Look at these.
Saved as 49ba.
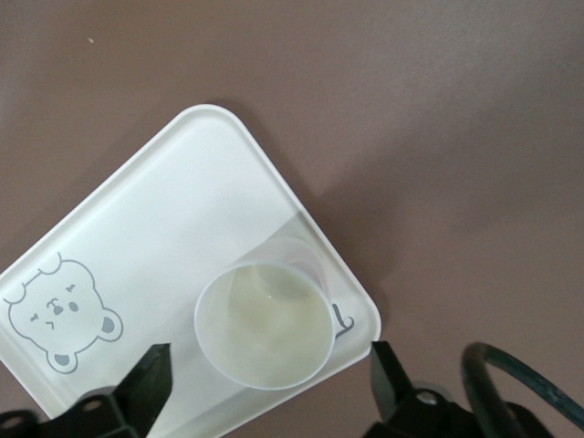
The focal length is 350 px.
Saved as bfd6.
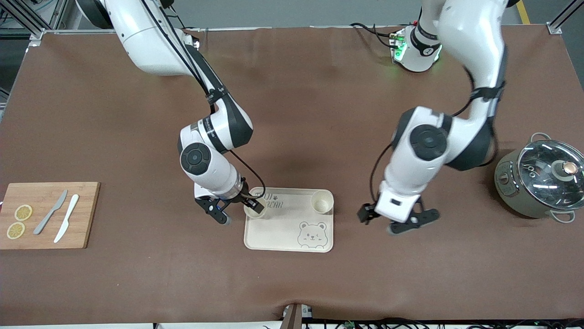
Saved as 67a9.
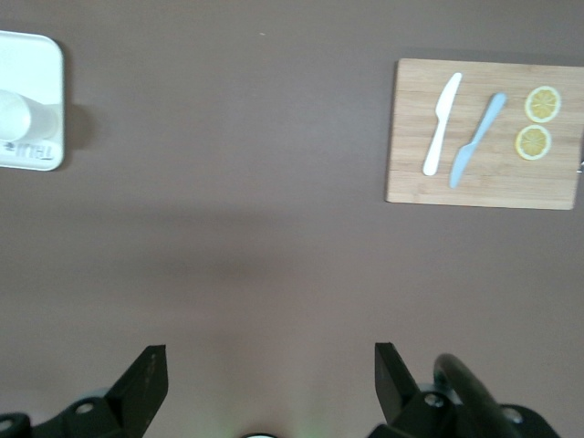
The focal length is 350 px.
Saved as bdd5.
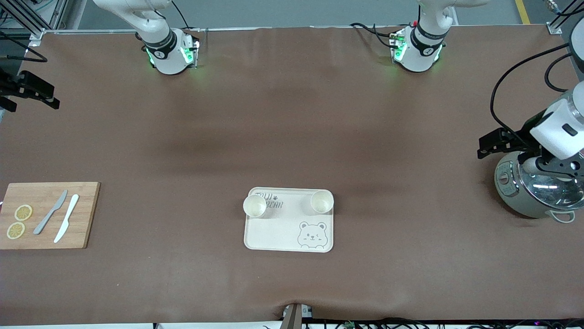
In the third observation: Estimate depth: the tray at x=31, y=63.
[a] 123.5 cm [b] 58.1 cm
b
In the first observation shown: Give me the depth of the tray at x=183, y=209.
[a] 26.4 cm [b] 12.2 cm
a
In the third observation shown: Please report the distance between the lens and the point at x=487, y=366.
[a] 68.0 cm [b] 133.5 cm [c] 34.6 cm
a
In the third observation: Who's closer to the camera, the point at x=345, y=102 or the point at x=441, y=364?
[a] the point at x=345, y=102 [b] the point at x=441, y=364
b
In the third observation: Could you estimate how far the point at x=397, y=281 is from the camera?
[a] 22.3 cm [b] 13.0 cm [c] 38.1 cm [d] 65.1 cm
d
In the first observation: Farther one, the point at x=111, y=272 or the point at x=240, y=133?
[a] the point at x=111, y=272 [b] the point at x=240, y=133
a
